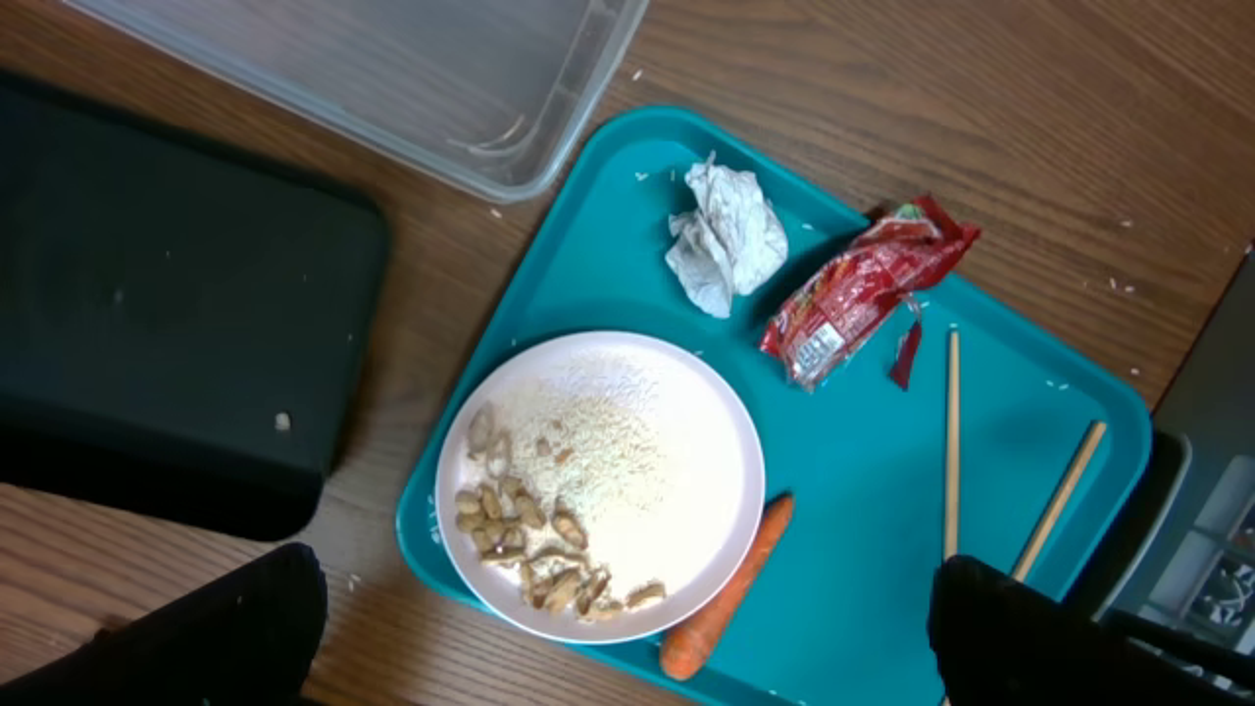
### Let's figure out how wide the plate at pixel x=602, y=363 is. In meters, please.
0.186 meters.

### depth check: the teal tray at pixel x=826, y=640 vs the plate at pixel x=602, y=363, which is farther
The teal tray.

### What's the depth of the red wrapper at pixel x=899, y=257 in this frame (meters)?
0.353 meters.

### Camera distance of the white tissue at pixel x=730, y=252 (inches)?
12.9 inches.

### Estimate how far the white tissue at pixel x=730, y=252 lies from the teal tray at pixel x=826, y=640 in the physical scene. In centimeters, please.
26.8 centimeters.

